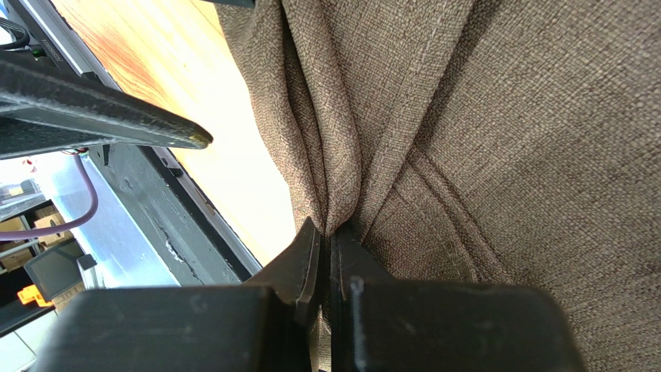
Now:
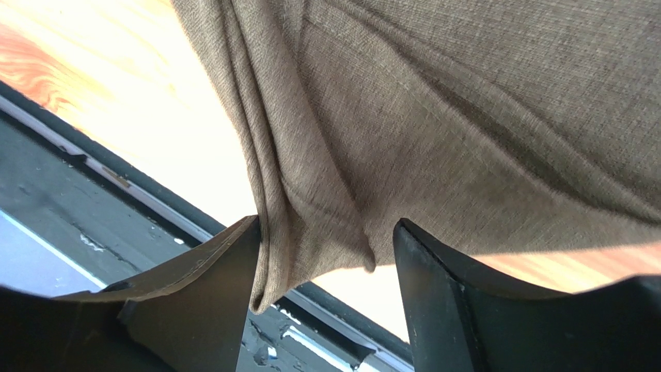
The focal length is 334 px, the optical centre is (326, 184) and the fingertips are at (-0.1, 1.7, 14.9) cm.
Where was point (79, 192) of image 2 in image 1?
[170, 206]
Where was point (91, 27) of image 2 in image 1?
[205, 88]
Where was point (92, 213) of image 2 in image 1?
[178, 227]
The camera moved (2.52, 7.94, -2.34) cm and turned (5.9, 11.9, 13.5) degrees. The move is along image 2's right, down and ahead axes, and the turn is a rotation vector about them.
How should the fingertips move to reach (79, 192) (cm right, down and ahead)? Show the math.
Same point in image 1: (170, 206)
Lens distortion: small
With the camera's turn undone = (170, 206) rotated by (-5.9, -11.9, -13.5) degrees = (87, 296)
Disparity in y = 296 - 192 = 104 px
Pixels from centre = 296 - 184 = 112 px
Depth = (focal length * move down - pixels from centre * move ahead) / disparity = (334 * 7.94 - 112 * (-2.34)) / 104 = (2651.96 - (-262.08)) / 104 = 2914.04 / 104 = 28.0 cm
Right of the camera: about -20.9 cm
Down from the camera: about 0.6 cm
Offset = (right, down, depth) - fingertips = (-20.9, 0.6, 28.0) - (-0.1, 1.7, 14.9) = (-20.8, -1.1, 13.1) cm
Between the fingers? no
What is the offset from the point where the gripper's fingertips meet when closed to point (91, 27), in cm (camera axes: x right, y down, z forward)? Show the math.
Same point in image 1: (205, 88)
Lens distortion: small
With the camera's turn undone = (205, 88) rotated by (-5.9, -11.9, -13.5) degrees = (105, 158)
Disparity in y = 158 - 27 = 131 px
Pixels from centre = 158 - 184 = -26 px
Depth = (focal length * move down - pixels from centre * move ahead) / disparity = (334 * 7.94 - (-26) * (-2.34)) / 131 = (2651.96 - 60.84) / 131 = 2591.12 / 131 = 19.8 cm
Right of the camera: about -14.1 cm
Down from the camera: about -9.5 cm
Offset = (right, down, depth) - fingertips = (-14.1, -9.5, 19.8) - (-0.1, 1.7, 14.9) = (-14.0, -11.2, 4.9) cm
Between the fingers? no
